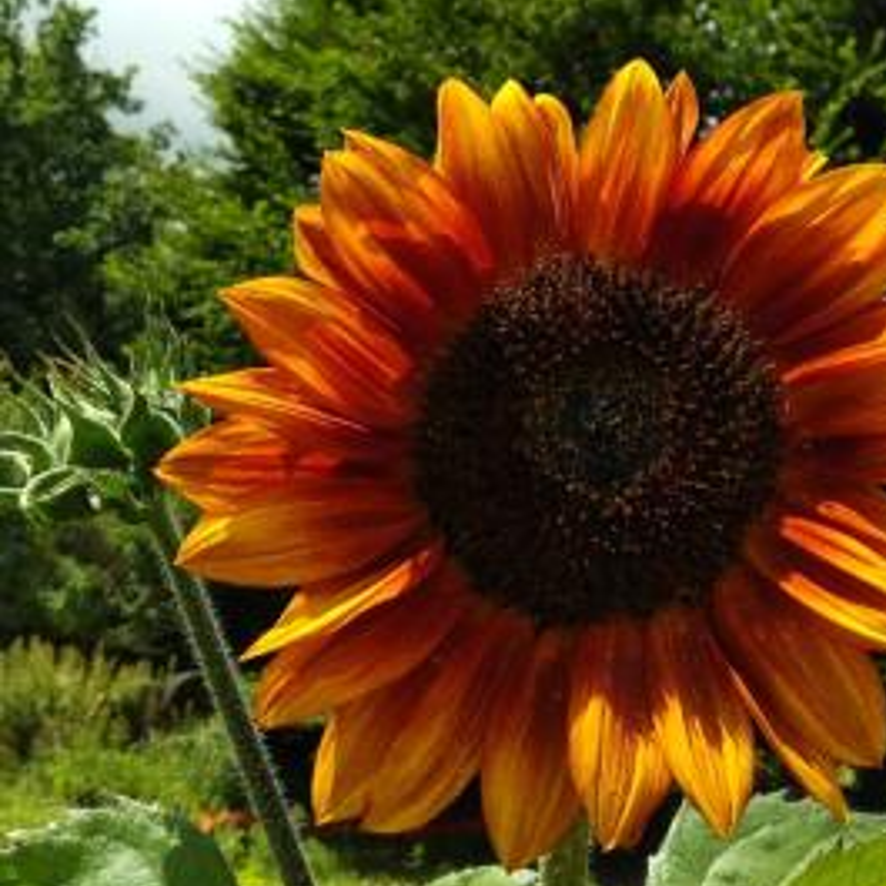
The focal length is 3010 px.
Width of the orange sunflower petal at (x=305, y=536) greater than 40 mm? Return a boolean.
False
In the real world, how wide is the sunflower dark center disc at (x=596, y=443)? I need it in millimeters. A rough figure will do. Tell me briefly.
Best guess: 65 mm.
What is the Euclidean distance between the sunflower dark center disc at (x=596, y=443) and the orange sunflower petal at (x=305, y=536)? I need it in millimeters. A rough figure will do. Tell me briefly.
That's roughly 63 mm.
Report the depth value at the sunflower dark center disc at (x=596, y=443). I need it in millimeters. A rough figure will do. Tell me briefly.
556 mm, roughly.
